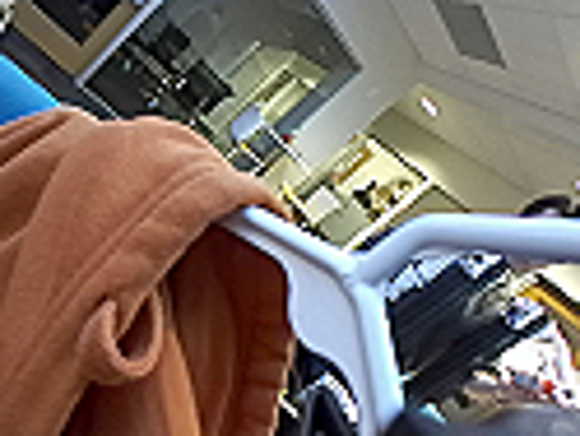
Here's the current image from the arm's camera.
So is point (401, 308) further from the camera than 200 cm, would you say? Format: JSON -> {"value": false}
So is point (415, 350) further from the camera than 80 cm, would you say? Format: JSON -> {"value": true}
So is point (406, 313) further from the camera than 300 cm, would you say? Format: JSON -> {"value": false}
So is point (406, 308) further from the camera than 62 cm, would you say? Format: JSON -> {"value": true}
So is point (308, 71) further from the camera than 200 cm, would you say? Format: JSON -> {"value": true}
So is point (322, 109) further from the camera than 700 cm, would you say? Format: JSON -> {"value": false}
